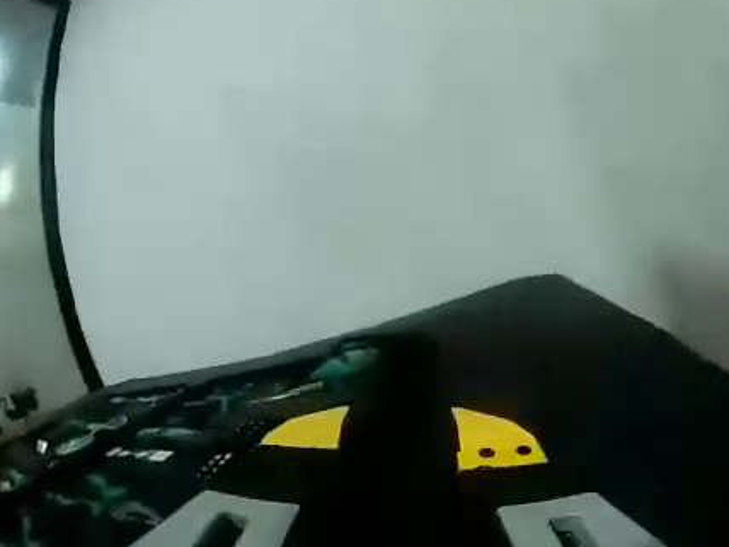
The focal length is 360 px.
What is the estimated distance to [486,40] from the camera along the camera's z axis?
474mm

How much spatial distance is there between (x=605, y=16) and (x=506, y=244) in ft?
1.52

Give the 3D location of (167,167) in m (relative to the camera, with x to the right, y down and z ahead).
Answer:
(-0.436, -0.218, 0.679)

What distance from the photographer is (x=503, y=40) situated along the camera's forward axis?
0.47 m

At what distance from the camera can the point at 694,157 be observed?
40.5 cm

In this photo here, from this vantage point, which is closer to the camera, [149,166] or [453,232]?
[453,232]

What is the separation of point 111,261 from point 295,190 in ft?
1.92

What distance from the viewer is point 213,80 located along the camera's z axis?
61.7 centimetres

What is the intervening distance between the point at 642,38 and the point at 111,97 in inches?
48.23

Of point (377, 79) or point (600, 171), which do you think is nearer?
point (600, 171)

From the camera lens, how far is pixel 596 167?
46.9cm

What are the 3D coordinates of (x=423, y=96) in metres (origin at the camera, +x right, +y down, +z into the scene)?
(0.090, -0.285, 0.523)

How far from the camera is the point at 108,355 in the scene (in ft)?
2.77

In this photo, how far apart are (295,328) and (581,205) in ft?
1.77

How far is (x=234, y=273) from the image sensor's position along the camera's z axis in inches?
26.47

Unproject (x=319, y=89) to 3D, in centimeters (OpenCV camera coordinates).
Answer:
(-8.6, -31.7, 56.6)

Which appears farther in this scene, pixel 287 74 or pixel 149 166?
pixel 149 166

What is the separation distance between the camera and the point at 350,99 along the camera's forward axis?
55.6 centimetres

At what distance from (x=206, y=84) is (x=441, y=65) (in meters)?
0.48

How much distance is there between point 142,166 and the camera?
27.55 inches

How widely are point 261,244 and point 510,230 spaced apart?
0.43 m
